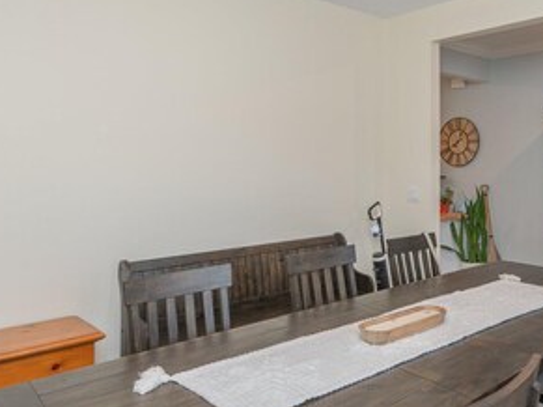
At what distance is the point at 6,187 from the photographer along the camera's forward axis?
2.75 m

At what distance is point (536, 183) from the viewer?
4.90m

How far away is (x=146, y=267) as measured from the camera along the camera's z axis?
3008 mm

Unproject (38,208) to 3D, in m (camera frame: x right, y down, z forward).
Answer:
(-1.13, 0.02, 2.83)

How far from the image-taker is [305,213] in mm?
3799

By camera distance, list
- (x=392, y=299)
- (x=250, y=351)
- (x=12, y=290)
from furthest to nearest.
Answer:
(x=12, y=290), (x=392, y=299), (x=250, y=351)

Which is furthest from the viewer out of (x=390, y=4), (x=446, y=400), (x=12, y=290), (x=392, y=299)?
(x=390, y=4)

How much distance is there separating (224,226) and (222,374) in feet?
6.14

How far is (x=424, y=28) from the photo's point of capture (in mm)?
3882

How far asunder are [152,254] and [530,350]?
2.20 m

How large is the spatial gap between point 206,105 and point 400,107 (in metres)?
1.66

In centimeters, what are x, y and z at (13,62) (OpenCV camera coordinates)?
(-121, -69, 275)

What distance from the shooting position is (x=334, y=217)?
13.0 feet

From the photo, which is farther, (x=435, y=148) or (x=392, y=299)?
(x=435, y=148)

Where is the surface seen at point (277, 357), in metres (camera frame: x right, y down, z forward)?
(0.03, 0.50, 1.71)

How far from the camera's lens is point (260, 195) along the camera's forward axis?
3.59 metres

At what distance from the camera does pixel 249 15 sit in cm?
348

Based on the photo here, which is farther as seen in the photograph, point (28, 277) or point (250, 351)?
point (28, 277)

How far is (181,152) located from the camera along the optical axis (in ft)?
10.7

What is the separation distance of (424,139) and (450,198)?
219 cm

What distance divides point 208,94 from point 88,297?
1.37 metres

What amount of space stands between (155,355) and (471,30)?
306cm
